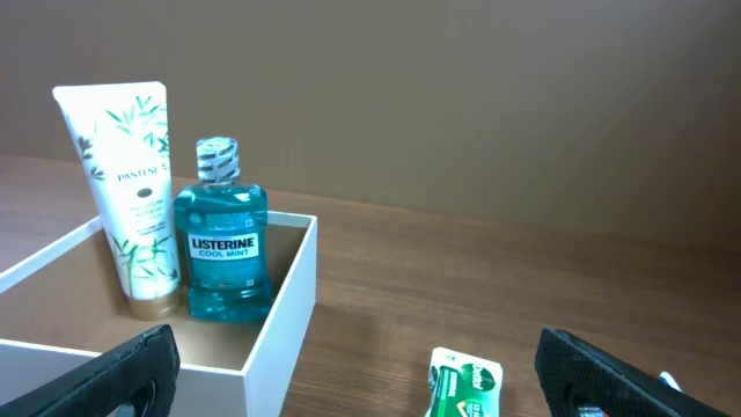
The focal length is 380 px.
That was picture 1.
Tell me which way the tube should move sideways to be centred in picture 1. Right.
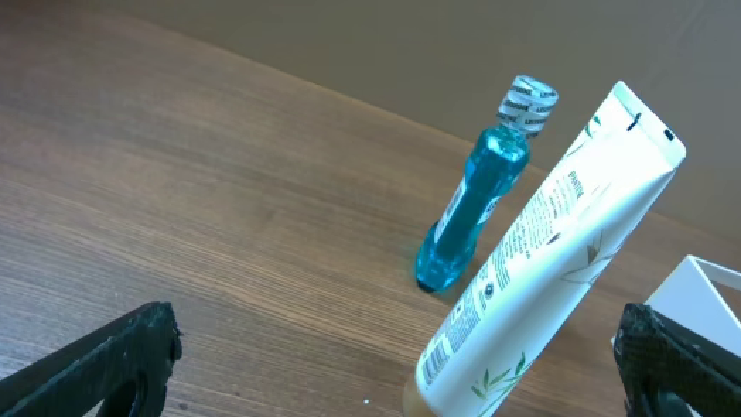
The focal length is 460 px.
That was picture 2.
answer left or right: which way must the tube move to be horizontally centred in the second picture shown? Left.
